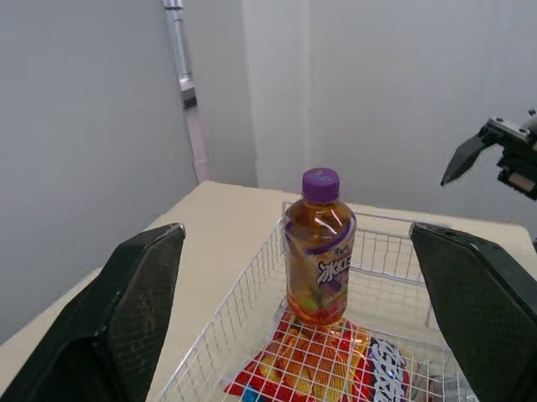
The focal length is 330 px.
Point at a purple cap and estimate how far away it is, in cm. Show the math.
Position in the image: (320, 180)
Endpoints: (302, 185), (339, 185)
Apparent size = 339 - 302 = 37 px
Real size ≈ 2.6 cm
Depth = focal length · real size / apparent size = 330 · 2.6 / 37 = 23.2 cm
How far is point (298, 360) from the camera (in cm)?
31.1
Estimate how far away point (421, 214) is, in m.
0.636
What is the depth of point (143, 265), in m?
0.071
